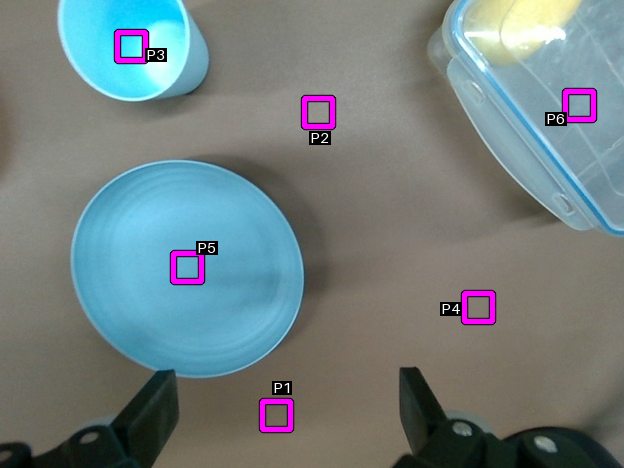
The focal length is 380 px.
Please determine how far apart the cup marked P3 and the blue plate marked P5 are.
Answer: 18.5 cm
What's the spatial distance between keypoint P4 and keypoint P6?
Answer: 19.1 cm
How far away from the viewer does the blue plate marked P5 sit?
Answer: 34.5 cm
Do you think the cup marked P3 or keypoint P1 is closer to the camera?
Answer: The cup marked P3
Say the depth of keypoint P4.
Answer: 35.8 cm
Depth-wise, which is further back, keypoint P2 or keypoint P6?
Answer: Keypoint P2
